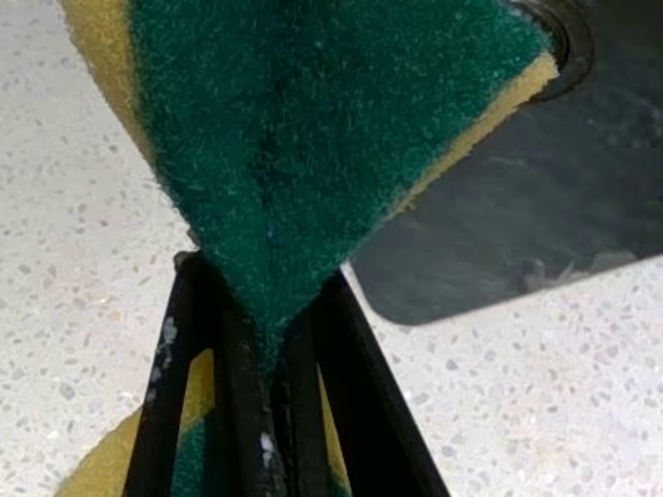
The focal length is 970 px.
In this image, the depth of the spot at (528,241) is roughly 62.9 cm.
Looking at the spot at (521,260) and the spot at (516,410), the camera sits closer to the spot at (516,410).
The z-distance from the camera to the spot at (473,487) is 29.3 cm.
